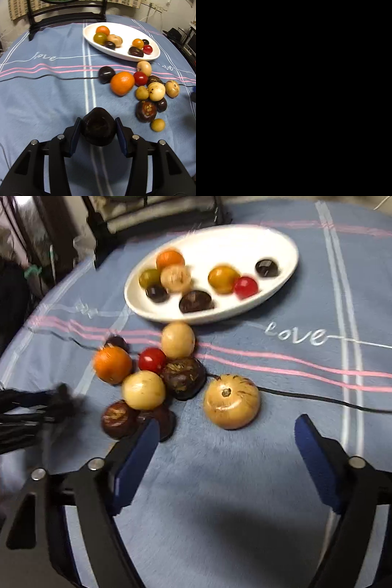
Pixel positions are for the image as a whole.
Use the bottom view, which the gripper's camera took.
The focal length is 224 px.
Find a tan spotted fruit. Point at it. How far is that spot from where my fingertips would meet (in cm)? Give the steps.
Where the fingertips would meet: pixel (229, 421), depth ~ 12.9 cm
Tan spotted fruit: pixel (231, 401), depth ~ 16.9 cm
Forward = object depth - fingertip depth = 16.9 - 12.9 = 4.0 cm
Right of the fingertips ~ 0.2 cm
Down from the fingertips ~ -0.5 cm
Total distance = sqrt(forward**2 + right**2 + down**2) = sqrt(4.0**2 + 0.2**2 + (-0.5)**2) = 4.0 cm
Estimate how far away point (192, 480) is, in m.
0.16
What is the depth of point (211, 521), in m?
0.14
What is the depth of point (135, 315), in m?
0.31
